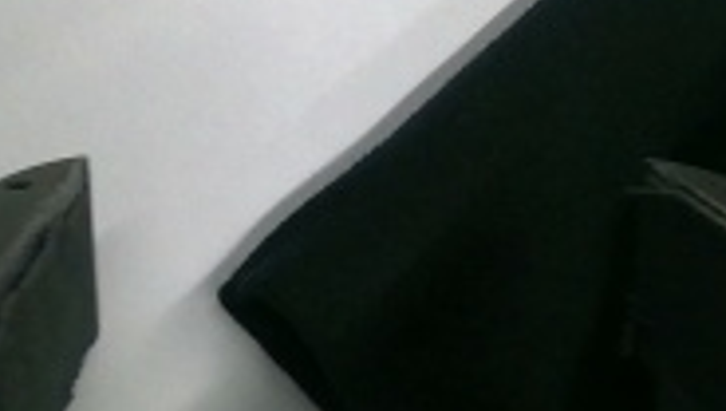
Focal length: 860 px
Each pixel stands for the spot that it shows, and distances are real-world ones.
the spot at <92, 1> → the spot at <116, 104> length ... 2 cm
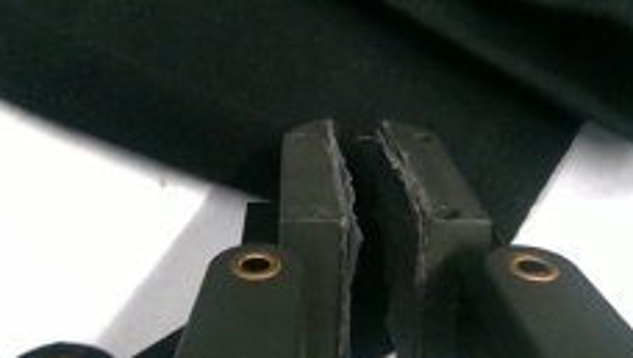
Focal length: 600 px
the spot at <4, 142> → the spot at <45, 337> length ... 4 cm
